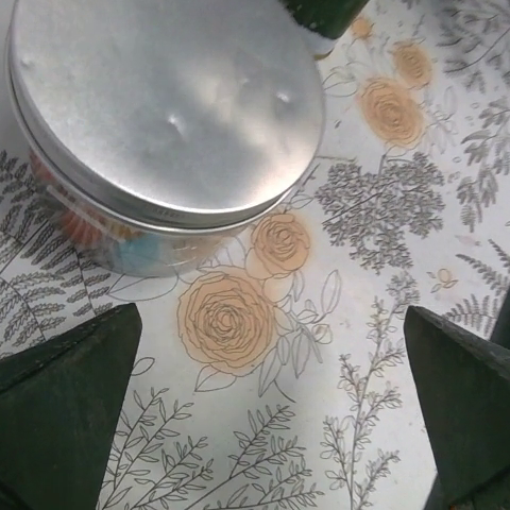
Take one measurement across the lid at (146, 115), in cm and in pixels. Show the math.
Physical size ≈ 7.7 cm
Edges: (19, 115), (323, 115)
Apparent size = 323 - 19 = 304 px
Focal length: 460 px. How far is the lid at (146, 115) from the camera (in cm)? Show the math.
Distance from the camera = focal length · physical size / apparent size = 460 · 7.7 / 304 = 11.7 cm
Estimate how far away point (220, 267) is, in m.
0.180
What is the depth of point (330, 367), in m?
0.188
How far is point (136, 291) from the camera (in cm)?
16.4
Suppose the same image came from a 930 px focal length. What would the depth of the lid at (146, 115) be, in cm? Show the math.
Distance from the camera = focal length · physical size / apparent size = 930 · 7.7 / 304 = 23.6 cm
